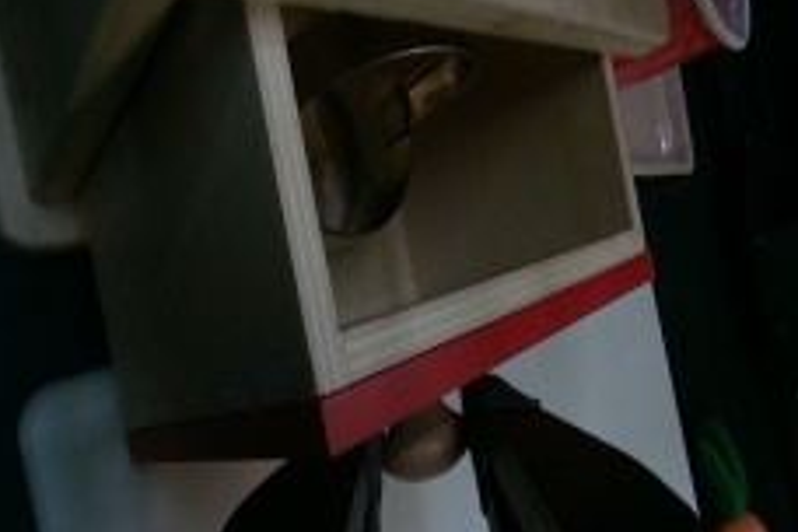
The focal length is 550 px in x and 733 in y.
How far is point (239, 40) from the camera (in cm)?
7.7
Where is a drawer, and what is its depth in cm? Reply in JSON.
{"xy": [239, 330], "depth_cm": 8.9}
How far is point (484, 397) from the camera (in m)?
0.123
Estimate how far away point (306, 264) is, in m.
0.078
